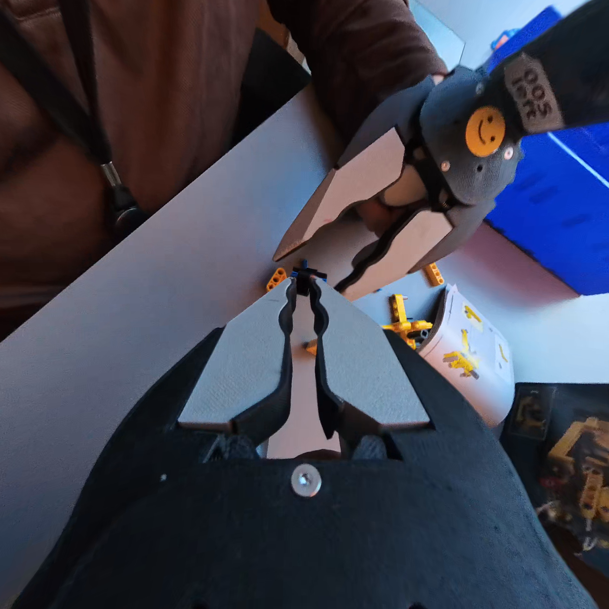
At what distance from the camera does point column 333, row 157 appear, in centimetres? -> 27.4cm
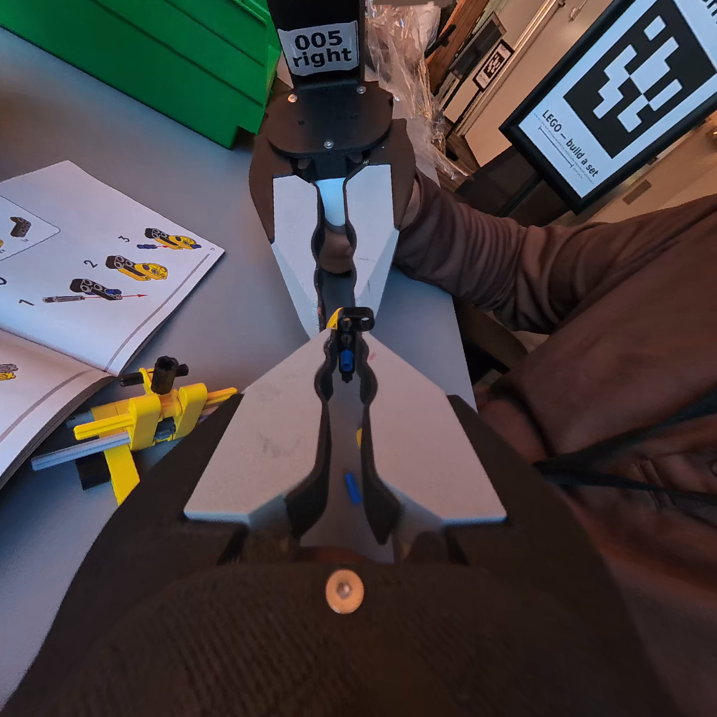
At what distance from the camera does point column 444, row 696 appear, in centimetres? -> 4.0cm
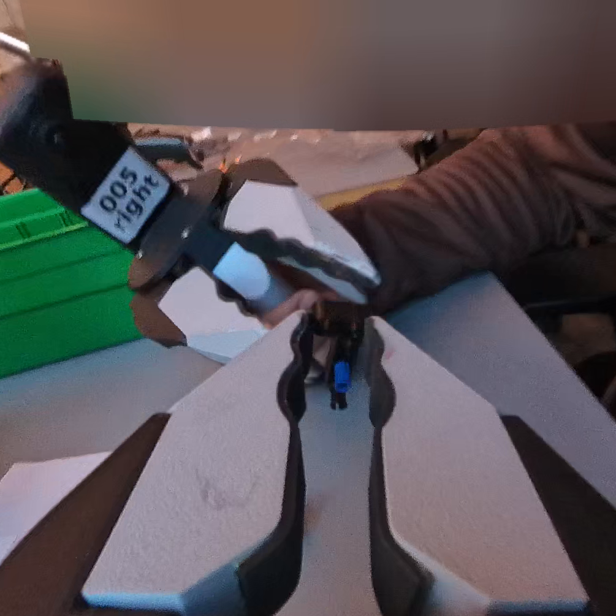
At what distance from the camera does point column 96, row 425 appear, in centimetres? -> 32.6cm
